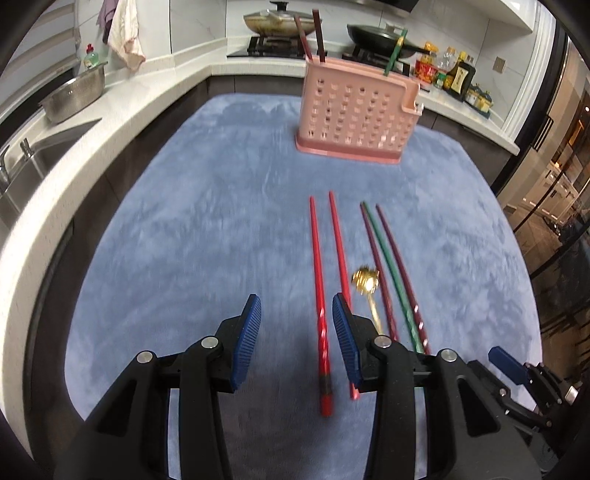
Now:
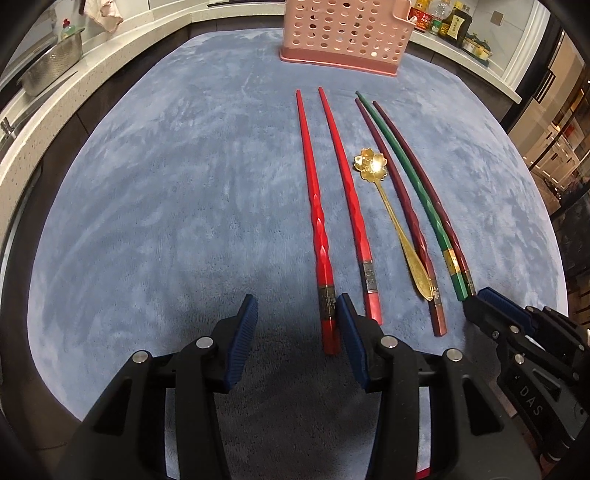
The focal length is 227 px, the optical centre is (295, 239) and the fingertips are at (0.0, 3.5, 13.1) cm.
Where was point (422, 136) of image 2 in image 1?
[415, 237]
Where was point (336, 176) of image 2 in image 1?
[338, 290]
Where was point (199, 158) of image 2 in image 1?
[231, 267]
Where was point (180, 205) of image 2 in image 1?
[220, 309]
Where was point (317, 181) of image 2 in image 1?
[323, 296]
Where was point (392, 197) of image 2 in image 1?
[379, 306]
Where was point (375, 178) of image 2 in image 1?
[368, 292]
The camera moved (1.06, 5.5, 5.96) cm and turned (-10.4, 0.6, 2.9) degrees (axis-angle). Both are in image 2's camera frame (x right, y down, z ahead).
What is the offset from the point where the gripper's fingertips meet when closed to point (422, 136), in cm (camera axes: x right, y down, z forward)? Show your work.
Same point in image 1: (415, 237)
Lens distortion: too large to triangulate
Depth: about 19.9 cm
Right of the camera: about 13.7 cm
Down from the camera: about -11.2 cm
Offset = (right, down, depth) - fingertips = (13.7, -11.2, 19.9) - (0.0, 3.5, 13.1) = (13.7, -14.7, 6.8) cm
Is that point where the fingertips would close? no
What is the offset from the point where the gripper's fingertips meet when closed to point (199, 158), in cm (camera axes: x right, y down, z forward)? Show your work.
Same point in image 1: (231, 267)
Lens distortion: too large to triangulate
Depth: about 16.0 cm
Right of the camera: about -7.6 cm
Down from the camera: about -6.4 cm
Offset = (right, down, depth) - fingertips = (-7.6, -6.4, 16.0) - (0.0, 3.5, 13.1) = (-7.6, -9.9, 2.9) cm
Is that point where the fingertips would close? no
